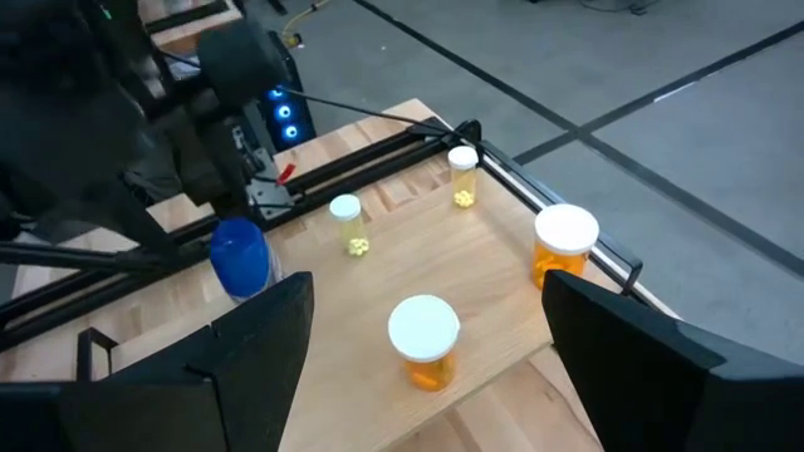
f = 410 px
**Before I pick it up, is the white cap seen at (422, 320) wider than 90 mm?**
No

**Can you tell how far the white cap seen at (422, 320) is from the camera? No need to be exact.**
264 mm

